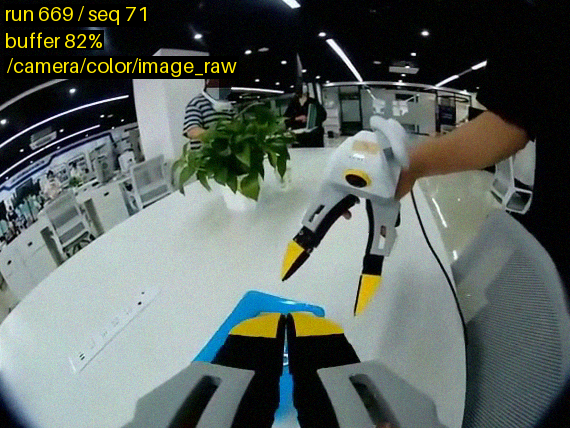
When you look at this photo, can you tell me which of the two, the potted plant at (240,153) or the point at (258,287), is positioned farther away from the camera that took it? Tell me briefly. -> That would be the potted plant at (240,153).
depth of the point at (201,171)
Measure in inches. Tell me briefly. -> It's about 23.5 inches away.
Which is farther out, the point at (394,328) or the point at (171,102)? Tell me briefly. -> Probably the point at (171,102).
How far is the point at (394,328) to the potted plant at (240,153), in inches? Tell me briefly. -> Roughly 20.2 inches in a straight line.
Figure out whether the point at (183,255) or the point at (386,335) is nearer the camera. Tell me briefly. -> The point at (386,335) is nearer the lens.
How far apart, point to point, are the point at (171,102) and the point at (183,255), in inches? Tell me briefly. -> Around 116.5 inches, point to point.
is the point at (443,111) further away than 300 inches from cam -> nope
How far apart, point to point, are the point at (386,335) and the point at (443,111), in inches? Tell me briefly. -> Around 253.3 inches.
